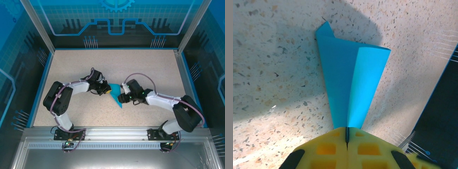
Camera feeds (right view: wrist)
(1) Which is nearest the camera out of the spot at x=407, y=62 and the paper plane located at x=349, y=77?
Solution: the paper plane located at x=349, y=77
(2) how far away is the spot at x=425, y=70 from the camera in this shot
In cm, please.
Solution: 32.4 cm
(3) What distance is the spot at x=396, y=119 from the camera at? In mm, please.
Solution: 329 mm
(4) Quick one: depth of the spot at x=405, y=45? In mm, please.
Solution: 190 mm
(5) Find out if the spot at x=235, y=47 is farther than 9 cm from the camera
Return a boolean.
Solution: false
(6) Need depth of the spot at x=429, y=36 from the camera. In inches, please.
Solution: 9.7 in
